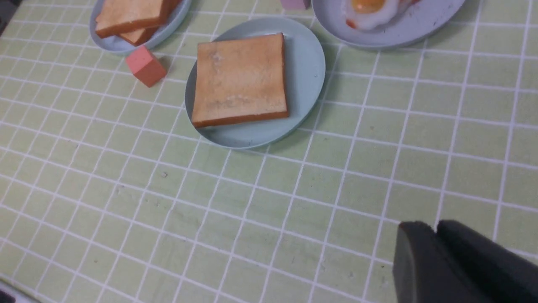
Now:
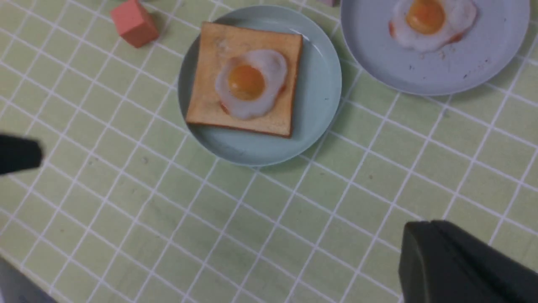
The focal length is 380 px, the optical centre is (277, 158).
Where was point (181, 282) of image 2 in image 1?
[211, 276]
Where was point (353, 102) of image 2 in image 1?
[340, 72]
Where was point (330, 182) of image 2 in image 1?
[335, 145]
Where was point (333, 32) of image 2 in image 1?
[311, 25]
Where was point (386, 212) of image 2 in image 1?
[396, 154]
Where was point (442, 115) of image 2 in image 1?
[423, 57]
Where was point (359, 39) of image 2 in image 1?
[332, 22]
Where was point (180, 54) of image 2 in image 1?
[185, 81]
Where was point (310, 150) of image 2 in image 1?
[309, 121]
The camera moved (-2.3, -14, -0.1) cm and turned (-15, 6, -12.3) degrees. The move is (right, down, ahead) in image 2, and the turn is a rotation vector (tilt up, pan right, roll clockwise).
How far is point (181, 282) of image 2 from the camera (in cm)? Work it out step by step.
In image 1: (211, 276)
Lens distortion: small
Corrected for the turn = (211, 276) rotated by (15, -6, 12.3) degrees = (160, 155)
Disparity in y = 155 − 282 = -127 px
Pixels from centre = 155 − 158 = -3 px
Depth = (focal length × move down − pixels from centre × move ahead) / disparity = (380 × (-14) − (-3) × (-0.1)) / (-127) = (-5320 − 0.3) / (-127) = -5320.3 / (-127) = 41.9 cm
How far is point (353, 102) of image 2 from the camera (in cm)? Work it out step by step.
In image 1: (340, 72)
Lens distortion: small
Corrected for the turn = (340, 72) rotated by (15, -6, 12.3) degrees = (333, -26)
Disparity in y = -26 − 102 = -128 px
Pixels from centre = -26 − 158 = -184 px
Depth = (focal length × move down − pixels from centre × move ahead) / disparity = (380 × (-14) − (-184) × (-0.1)) / (-128) = (-5320 − 18.4) / (-128) = -5338.4 / (-128) = 41.7 cm
